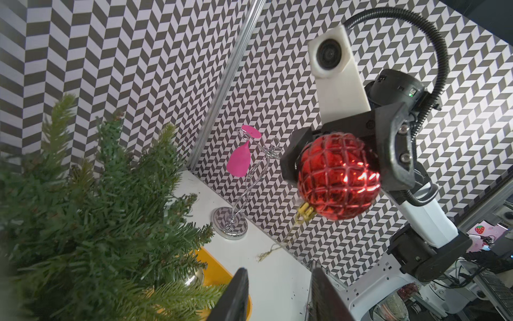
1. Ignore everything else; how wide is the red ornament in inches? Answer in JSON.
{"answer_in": 1.8}
